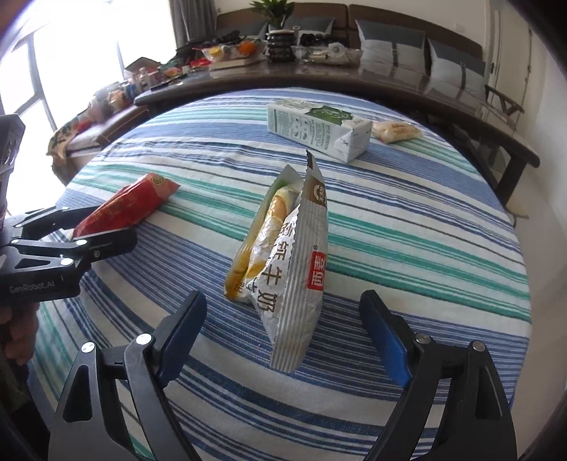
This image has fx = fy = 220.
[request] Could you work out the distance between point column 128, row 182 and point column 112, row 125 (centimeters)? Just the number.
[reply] 74.3
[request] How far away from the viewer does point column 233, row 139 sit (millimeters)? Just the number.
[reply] 248
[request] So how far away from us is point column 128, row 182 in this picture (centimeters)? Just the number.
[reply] 21.2
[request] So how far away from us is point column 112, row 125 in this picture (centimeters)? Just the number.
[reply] 60.5
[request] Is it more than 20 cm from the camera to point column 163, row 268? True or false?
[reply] False.
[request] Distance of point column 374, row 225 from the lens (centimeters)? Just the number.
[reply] 15.2
